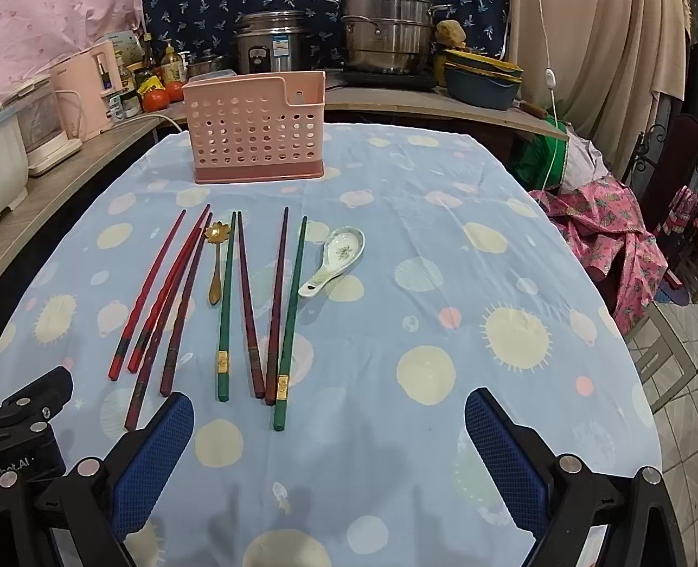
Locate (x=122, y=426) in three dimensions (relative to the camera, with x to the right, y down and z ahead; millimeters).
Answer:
(-164, 103, 187)

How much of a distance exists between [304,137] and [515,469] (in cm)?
43.2

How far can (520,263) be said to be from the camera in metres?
0.33

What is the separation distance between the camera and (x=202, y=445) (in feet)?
0.61

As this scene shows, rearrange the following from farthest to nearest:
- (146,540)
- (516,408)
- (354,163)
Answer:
(354,163)
(516,408)
(146,540)

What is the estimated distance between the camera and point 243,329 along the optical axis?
10.19 inches

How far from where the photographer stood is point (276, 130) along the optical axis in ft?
1.31

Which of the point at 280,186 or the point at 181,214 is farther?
the point at 280,186

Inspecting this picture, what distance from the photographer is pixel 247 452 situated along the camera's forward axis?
187 mm

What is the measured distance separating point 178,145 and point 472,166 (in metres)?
0.55

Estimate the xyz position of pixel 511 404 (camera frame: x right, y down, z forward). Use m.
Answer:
(0.122, 0.088, 0.218)

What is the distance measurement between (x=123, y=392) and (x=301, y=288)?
0.571ft

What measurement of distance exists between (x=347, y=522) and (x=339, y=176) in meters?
0.41

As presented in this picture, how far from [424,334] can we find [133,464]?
23.0cm

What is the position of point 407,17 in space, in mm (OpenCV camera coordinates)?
(174, -751, 717)

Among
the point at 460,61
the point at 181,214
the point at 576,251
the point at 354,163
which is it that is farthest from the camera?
the point at 576,251

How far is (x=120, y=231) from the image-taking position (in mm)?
353

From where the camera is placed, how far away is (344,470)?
7.21 inches

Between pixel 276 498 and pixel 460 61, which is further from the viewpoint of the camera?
pixel 460 61

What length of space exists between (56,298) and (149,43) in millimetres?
1177

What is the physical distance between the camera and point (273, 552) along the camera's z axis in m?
0.14

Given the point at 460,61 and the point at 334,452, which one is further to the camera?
the point at 460,61

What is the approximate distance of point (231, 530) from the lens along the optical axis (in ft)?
0.49
